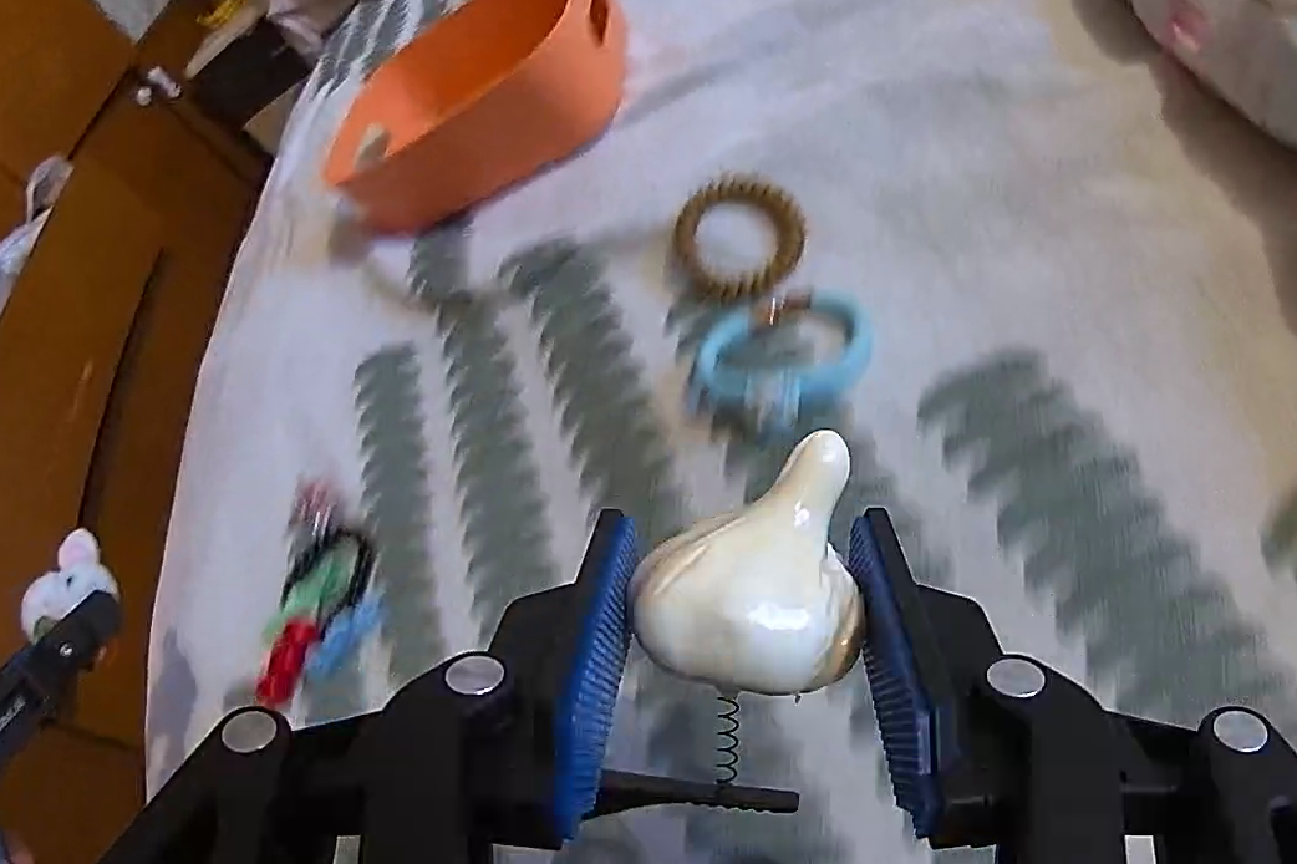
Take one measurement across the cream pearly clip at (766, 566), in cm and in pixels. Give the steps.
Physical size ≈ 2.9 cm
Edge pixels: (634, 577), (840, 560)
Size in pixels = sqrt((840 - 634)^2 + (577 - 560)^2) = 207 px
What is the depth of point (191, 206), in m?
1.277
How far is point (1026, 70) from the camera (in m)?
0.309
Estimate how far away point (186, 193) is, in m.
1.271
